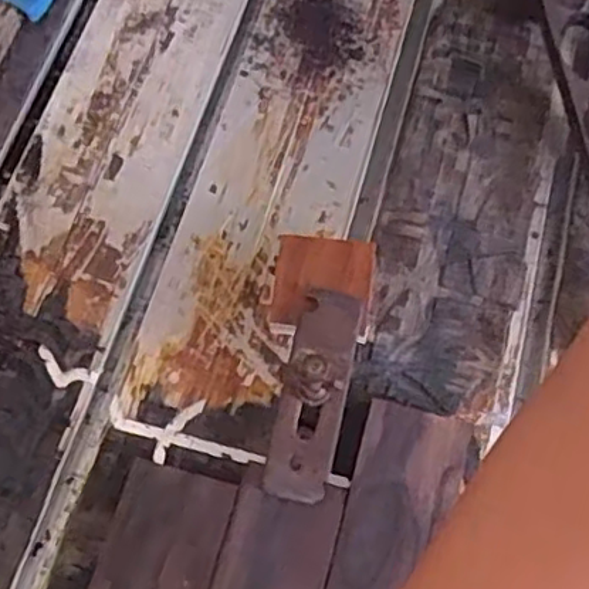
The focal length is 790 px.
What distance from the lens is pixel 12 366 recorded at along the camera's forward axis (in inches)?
15.50

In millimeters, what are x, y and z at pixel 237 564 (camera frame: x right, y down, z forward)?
(-25, 119, 349)

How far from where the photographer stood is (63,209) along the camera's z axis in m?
0.43

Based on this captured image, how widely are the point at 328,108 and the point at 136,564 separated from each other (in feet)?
0.88

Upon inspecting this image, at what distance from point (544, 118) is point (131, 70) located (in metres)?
0.24

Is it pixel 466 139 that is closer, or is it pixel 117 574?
pixel 117 574

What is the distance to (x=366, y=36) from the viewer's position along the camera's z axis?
48.2 cm

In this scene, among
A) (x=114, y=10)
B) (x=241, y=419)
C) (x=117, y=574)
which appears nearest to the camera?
(x=117, y=574)

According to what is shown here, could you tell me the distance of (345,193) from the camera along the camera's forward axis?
17.27 inches

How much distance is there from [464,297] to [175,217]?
0.16 m

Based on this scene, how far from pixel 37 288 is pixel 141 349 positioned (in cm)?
6.6

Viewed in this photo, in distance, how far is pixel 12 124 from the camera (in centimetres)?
45.4

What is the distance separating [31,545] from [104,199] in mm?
183

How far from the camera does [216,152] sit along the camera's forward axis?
449 millimetres

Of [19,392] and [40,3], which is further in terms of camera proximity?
[40,3]

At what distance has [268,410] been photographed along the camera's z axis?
0.39m

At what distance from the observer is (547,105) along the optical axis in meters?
0.46

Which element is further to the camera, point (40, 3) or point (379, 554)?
point (40, 3)

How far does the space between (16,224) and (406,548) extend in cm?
26.1

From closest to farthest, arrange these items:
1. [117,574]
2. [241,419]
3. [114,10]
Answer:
[117,574]
[241,419]
[114,10]

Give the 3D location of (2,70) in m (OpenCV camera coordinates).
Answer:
(-0.171, -0.131, 0.460)

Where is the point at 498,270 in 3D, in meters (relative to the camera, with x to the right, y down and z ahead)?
(0.106, -0.013, 0.418)

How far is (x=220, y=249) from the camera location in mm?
424
